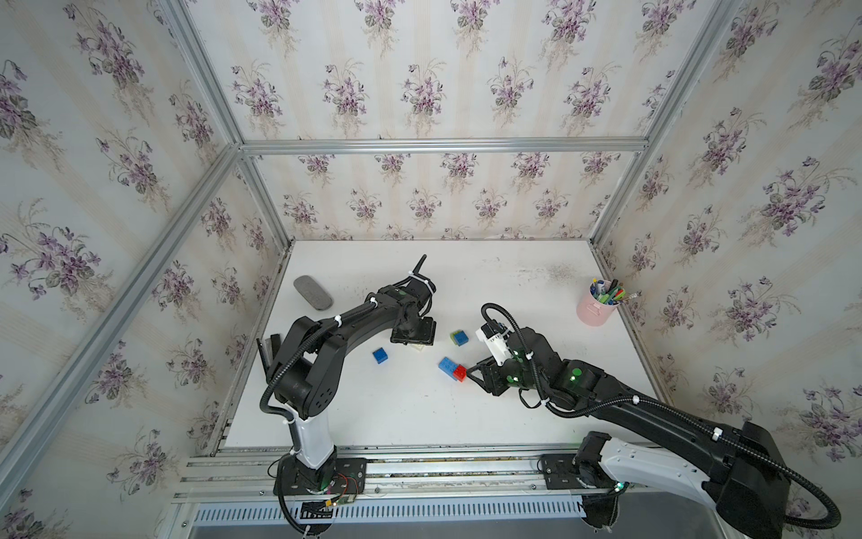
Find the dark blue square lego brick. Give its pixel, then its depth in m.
(461, 337), 0.931 m
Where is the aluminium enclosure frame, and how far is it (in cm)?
(82, 369), 50.4 cm
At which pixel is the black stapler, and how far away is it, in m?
(270, 348), 0.914 m
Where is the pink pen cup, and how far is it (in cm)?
(591, 312), 94.7 cm
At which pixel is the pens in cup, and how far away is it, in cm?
(603, 290), 96.4 cm
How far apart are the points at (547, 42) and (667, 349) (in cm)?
87.8
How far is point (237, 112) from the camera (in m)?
0.89
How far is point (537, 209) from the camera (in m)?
1.18
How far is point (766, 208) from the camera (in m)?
0.67
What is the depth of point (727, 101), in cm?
74.7
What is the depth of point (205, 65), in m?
0.78
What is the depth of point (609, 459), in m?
0.61
